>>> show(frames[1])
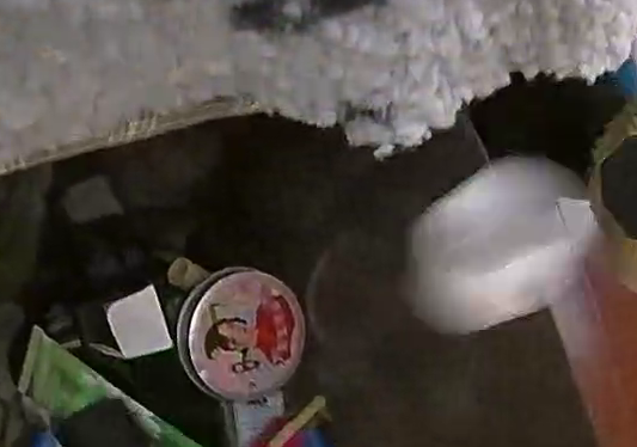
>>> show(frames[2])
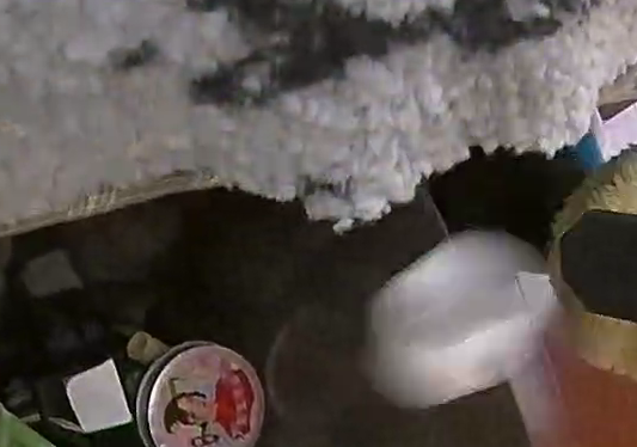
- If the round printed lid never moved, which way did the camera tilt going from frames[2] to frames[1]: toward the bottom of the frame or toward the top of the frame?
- toward the bottom of the frame
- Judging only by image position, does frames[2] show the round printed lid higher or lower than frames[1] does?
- lower
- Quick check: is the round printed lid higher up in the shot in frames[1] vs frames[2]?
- yes
